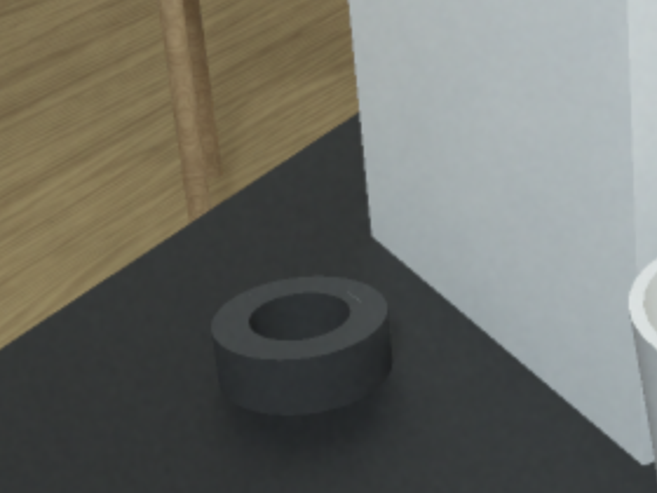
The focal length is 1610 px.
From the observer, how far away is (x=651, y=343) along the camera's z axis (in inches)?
12.45

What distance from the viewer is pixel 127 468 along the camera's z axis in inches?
18.76

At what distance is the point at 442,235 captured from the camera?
54.0 cm

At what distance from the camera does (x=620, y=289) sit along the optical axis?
0.433 meters
